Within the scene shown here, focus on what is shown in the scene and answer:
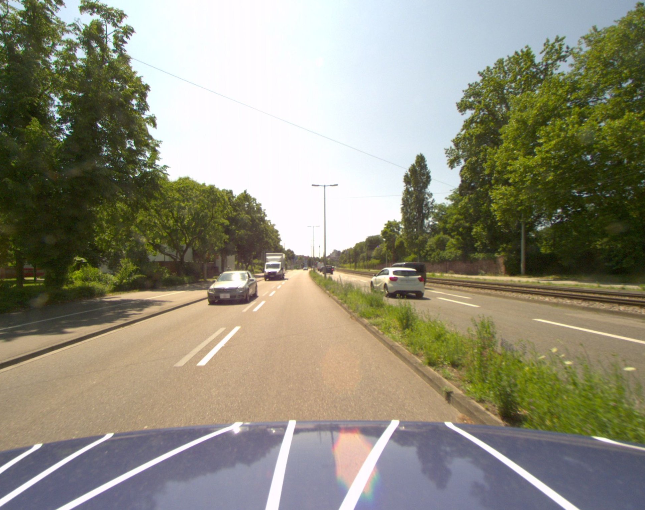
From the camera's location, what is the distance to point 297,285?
999 inches

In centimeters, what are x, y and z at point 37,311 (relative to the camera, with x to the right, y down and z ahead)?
(-1040, 205, 1000)

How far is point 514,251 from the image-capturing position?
119 feet

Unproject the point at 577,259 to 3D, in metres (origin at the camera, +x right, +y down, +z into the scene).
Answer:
(25.73, 0.59, 34.04)

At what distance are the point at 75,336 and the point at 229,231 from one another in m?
37.2

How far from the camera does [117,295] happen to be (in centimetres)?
1566

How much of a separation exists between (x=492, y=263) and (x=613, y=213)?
13.7m

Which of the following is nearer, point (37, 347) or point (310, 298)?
point (37, 347)

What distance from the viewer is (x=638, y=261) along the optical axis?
28196 mm

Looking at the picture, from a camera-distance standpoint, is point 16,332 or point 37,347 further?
point 16,332

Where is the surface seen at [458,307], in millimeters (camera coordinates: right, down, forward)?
(5116, 2051, 12170)

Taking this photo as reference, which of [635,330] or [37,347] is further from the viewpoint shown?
[635,330]

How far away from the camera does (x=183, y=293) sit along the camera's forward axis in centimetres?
1781

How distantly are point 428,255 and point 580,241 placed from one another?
2702 cm

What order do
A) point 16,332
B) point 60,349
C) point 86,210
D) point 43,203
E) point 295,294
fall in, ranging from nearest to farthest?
point 60,349 < point 16,332 < point 43,203 < point 86,210 < point 295,294

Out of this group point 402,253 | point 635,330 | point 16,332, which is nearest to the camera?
point 16,332

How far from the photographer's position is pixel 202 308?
40.1 ft

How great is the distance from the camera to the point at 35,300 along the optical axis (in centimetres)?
1048

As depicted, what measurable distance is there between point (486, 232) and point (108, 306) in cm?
3875

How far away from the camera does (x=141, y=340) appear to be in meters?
6.84

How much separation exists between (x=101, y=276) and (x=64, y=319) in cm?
811

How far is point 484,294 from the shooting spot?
1720cm

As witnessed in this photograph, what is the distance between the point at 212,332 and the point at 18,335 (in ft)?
15.2
